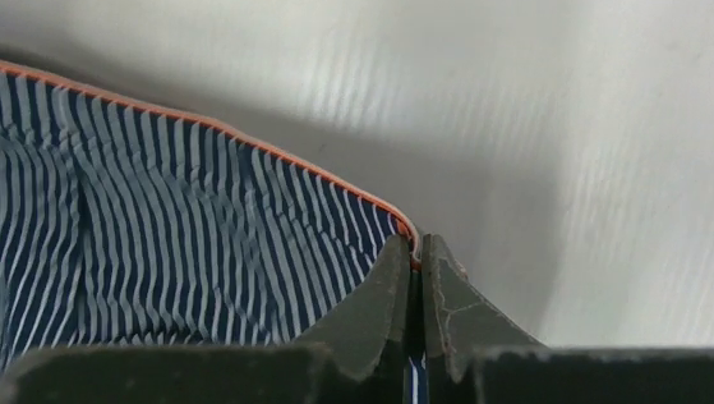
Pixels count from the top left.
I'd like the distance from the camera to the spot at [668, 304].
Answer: 20.0 cm.
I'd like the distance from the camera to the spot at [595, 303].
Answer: 20.8 cm.
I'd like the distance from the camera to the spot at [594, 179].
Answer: 19.9 cm.
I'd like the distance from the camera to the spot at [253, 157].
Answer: 23.1 cm.
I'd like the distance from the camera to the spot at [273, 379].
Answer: 3.4 cm.
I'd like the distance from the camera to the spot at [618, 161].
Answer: 19.5 cm.
